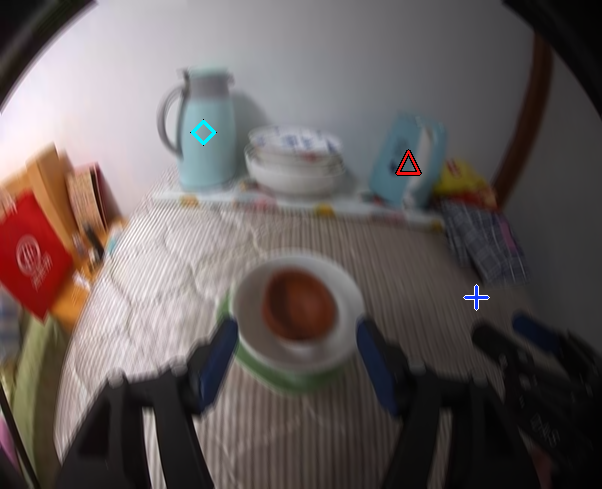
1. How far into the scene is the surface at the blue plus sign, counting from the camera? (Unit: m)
0.325
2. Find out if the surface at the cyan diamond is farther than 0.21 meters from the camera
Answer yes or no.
Yes
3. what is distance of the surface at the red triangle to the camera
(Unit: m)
0.382
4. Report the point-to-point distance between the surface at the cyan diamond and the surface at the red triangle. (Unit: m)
0.387
